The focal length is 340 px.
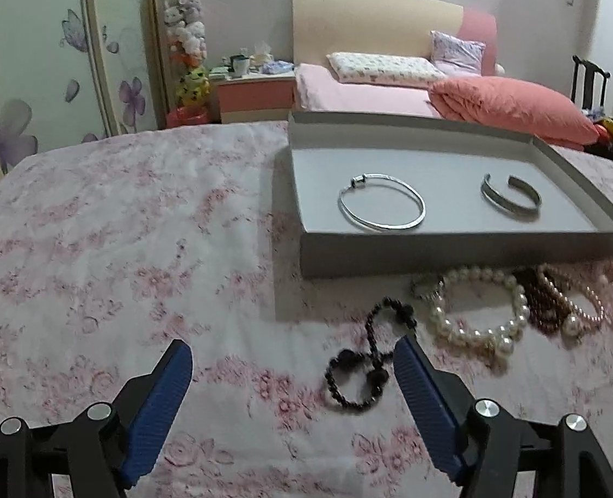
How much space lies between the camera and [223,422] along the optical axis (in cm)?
13.3

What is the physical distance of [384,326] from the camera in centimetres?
17.7

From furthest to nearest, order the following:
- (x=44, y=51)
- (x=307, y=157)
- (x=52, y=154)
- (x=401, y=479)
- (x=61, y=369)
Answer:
1. (x=44, y=51)
2. (x=52, y=154)
3. (x=307, y=157)
4. (x=61, y=369)
5. (x=401, y=479)

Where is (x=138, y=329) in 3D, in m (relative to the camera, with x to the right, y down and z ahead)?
(-0.094, 0.045, 0.168)

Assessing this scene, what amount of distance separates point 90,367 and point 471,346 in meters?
0.210

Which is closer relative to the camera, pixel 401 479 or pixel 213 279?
pixel 401 479

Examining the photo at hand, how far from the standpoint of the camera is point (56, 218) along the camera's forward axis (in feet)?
0.816

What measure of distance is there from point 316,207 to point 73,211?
0.225 metres

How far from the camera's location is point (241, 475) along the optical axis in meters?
0.115

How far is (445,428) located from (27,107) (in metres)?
1.206

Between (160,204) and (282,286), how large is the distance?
0.452 feet

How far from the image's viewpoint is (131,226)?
0.786 ft

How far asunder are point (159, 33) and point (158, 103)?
0.479 m

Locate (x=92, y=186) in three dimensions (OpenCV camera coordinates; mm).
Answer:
(-219, -65, 290)

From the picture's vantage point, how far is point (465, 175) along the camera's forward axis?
1.016ft

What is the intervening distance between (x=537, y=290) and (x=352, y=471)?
16.6 cm

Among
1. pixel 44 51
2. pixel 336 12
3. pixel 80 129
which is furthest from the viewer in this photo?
pixel 336 12

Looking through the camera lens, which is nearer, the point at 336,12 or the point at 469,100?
the point at 469,100

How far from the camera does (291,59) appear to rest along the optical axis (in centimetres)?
196.0

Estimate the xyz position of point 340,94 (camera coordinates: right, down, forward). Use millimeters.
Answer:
(169, -740, 1483)

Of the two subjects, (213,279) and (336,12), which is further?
(336,12)

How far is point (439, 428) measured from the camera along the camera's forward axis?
0.070m

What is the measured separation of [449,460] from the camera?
2.38 inches
